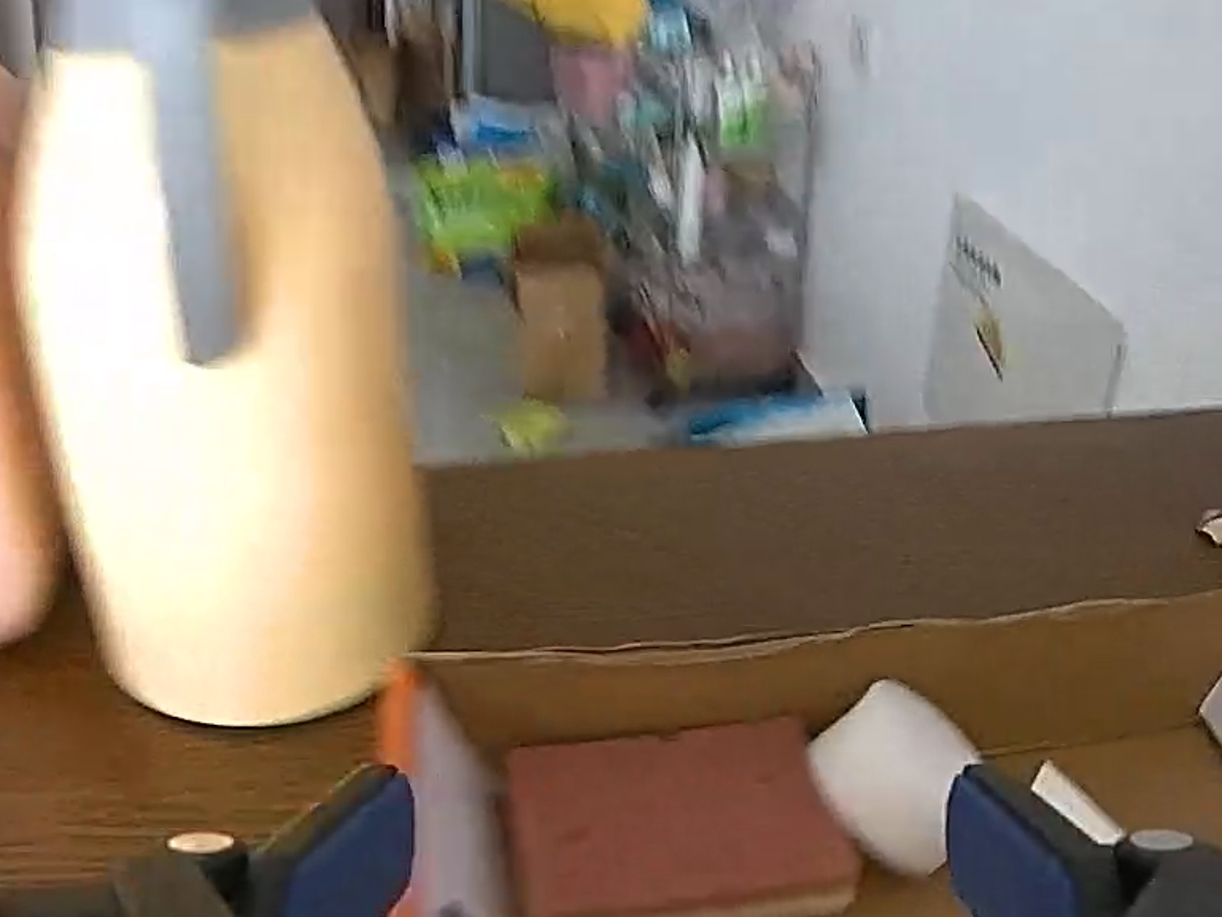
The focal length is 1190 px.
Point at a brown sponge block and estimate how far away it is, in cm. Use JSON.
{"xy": [676, 828], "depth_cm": 35.9}
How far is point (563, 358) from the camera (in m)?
2.187
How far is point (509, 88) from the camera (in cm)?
293.0
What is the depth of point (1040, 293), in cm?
136.8
